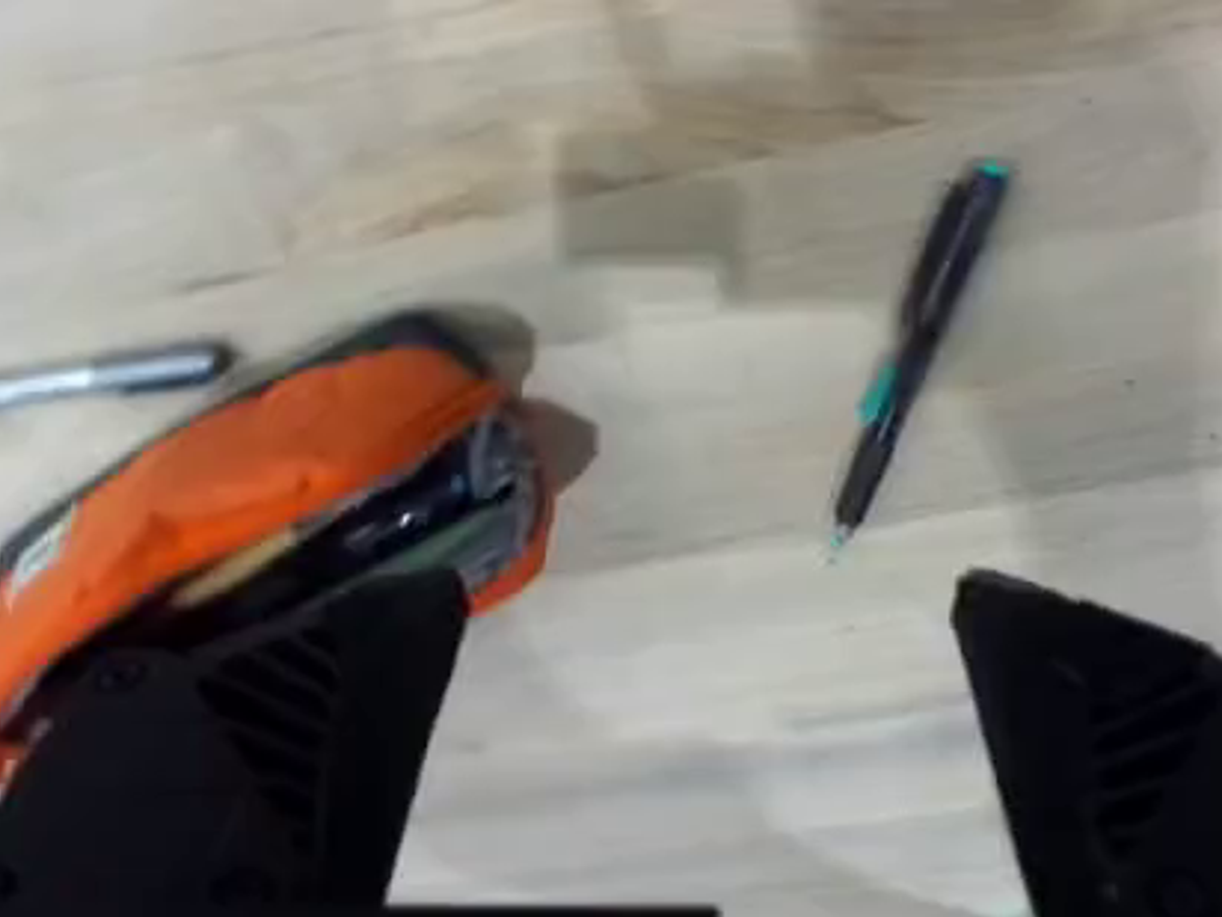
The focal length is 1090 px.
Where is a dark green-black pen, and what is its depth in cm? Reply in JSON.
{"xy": [917, 307], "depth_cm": 34.5}
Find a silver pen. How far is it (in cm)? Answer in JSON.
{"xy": [37, 384], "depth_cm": 38.2}
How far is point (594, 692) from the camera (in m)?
0.443
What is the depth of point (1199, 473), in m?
0.376
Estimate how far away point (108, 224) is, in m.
0.354
